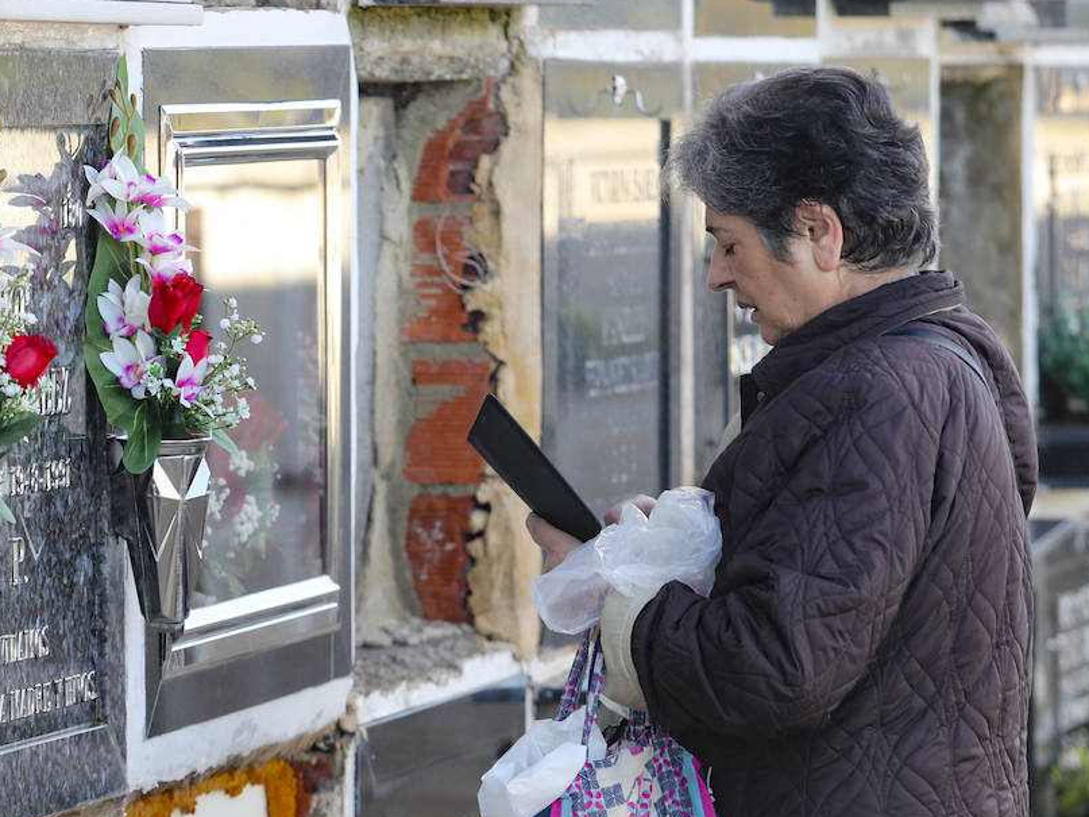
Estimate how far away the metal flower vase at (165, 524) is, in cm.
624.1
